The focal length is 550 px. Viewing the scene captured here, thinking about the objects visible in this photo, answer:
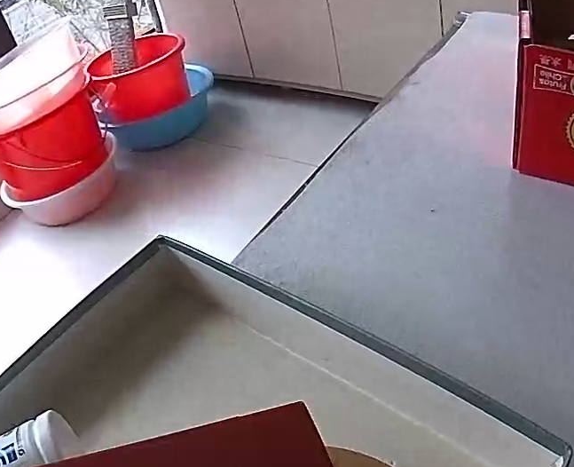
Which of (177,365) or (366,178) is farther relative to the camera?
(366,178)

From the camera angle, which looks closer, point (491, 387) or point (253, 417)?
point (253, 417)

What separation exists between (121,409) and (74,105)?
1.108 m

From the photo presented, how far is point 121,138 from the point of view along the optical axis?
56.68 inches

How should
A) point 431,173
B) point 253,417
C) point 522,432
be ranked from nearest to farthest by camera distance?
point 253,417
point 522,432
point 431,173

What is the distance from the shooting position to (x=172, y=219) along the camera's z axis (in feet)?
4.030

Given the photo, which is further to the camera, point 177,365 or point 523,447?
point 177,365

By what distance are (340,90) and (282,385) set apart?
4.243ft

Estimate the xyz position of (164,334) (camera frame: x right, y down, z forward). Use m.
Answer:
(-0.059, 0.048, 0.256)

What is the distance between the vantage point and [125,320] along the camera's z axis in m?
0.254

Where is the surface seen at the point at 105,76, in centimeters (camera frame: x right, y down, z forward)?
(-44.5, -42.1, 132.5)

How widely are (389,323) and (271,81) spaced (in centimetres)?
138.6

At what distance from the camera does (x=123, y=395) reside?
9.09 inches

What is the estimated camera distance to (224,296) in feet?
0.828

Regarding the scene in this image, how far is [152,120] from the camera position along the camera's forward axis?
140.7cm

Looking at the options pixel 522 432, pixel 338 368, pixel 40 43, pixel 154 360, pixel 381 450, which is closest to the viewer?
pixel 522 432

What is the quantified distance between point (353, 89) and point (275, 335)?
125.5cm

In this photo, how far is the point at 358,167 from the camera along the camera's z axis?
34.4 cm

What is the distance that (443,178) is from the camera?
327 millimetres

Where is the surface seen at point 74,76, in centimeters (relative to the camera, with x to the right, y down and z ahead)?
(-46.1, -37.7, 115.6)

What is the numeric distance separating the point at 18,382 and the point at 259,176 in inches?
43.67

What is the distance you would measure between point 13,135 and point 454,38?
989 millimetres

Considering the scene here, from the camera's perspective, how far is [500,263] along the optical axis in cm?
27.0
